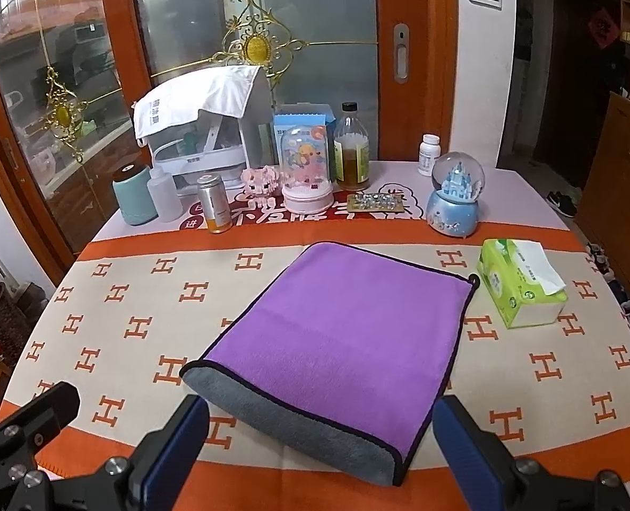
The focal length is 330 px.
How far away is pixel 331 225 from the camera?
621mm

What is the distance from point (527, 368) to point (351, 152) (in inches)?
20.47

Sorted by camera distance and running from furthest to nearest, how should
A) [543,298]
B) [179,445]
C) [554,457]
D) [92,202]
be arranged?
1. [92,202]
2. [543,298]
3. [554,457]
4. [179,445]

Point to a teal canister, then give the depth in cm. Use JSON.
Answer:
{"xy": [134, 193], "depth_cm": 66.2}

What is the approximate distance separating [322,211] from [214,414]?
445mm

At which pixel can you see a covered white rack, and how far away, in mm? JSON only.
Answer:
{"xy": [203, 124], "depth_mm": 672}

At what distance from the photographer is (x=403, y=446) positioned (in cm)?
29.4

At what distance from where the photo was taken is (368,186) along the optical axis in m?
0.736

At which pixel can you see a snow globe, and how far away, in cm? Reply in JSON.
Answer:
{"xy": [454, 202], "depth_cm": 53.4}

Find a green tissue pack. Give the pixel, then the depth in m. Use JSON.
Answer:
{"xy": [521, 284], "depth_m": 0.387}

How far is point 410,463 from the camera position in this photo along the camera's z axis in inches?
11.06

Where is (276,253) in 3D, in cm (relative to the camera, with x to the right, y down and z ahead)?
(-6.7, -0.4, 56.8)

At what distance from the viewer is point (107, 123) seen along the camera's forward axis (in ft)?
2.779

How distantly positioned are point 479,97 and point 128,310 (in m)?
0.942

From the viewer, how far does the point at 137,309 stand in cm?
49.3

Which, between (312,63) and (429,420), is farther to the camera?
(312,63)

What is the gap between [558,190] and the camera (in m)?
2.285

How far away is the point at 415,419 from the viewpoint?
1.040 ft

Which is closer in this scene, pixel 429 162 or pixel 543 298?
pixel 543 298

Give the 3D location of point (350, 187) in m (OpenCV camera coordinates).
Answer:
(0.078, -0.152, 0.715)

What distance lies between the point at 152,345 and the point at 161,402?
10.2cm

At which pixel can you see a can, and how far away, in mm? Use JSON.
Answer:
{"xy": [216, 205], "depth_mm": 604}
